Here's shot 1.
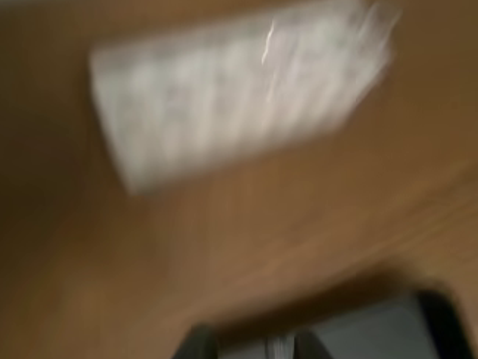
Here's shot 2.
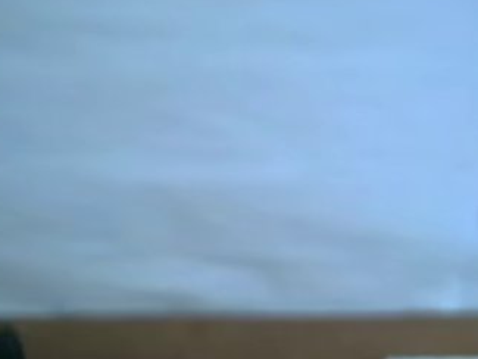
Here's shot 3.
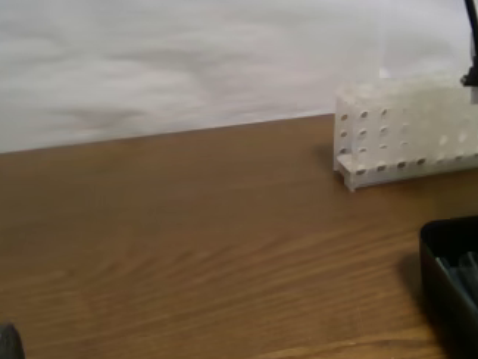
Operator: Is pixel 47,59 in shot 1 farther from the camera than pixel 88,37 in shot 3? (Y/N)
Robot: N
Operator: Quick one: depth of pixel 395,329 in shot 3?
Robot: 32.2 cm
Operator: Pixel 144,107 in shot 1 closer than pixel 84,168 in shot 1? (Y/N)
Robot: Y
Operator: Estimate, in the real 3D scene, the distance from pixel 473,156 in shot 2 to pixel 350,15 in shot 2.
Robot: 20.7 cm
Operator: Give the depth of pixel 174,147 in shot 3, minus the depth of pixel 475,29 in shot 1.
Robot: 18.7 cm
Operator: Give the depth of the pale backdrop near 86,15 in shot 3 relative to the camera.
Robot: 55.0 cm
